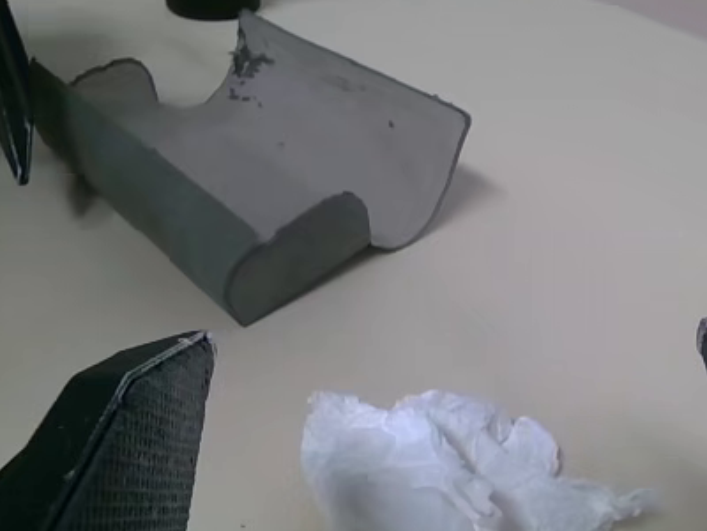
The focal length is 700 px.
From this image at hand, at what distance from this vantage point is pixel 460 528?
0.14 metres

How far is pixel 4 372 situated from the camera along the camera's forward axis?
0.690 feet

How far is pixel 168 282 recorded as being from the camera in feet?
0.81

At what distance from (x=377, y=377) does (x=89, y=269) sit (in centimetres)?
11.2

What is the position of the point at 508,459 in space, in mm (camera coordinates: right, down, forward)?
(38, 47, 166)

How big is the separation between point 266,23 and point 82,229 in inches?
5.63

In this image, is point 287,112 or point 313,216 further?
point 287,112

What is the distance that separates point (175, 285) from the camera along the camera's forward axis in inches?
9.65

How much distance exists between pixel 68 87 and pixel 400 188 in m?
0.14

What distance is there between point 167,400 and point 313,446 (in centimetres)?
8.5

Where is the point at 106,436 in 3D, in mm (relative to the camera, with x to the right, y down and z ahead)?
(-24, 17, 68)

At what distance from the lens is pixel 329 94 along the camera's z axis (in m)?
0.33

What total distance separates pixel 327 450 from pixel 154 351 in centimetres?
8.5

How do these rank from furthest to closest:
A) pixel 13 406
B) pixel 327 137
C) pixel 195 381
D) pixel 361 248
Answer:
pixel 327 137 → pixel 361 248 → pixel 13 406 → pixel 195 381

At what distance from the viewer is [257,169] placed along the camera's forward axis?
305 mm

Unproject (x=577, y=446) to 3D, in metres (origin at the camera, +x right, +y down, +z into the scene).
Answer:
(0.062, 0.050, 0.189)

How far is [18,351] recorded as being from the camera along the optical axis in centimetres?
21.7

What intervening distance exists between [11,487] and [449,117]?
0.23 meters

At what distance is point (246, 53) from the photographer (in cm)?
35.8

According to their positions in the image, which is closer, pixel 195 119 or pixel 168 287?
pixel 168 287

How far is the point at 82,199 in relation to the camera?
0.941 feet

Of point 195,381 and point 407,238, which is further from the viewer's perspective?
point 407,238

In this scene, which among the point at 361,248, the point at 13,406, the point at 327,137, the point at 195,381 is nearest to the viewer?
the point at 195,381
